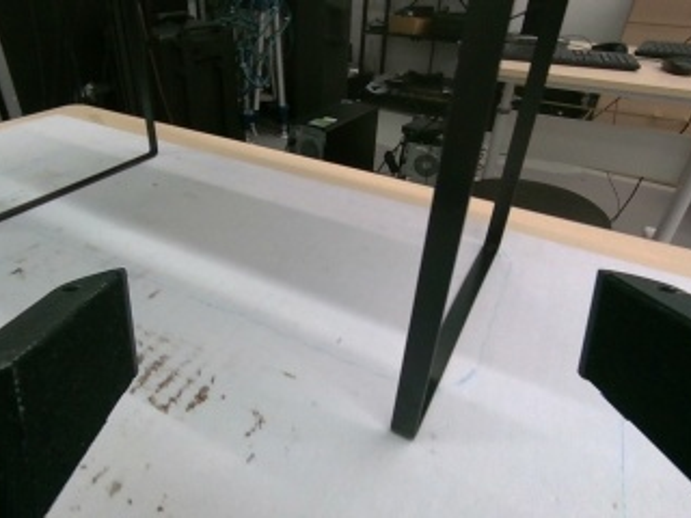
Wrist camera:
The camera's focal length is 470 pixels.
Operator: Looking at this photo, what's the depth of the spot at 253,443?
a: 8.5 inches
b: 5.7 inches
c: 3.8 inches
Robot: a: 8.5 inches
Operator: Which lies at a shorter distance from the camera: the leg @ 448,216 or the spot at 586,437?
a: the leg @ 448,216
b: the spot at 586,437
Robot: a: the leg @ 448,216
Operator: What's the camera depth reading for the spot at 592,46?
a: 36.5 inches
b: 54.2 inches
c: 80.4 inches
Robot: b: 54.2 inches
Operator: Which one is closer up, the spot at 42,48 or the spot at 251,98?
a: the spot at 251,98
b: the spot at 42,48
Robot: b: the spot at 42,48
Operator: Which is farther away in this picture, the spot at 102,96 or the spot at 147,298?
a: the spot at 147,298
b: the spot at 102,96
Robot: b: the spot at 102,96
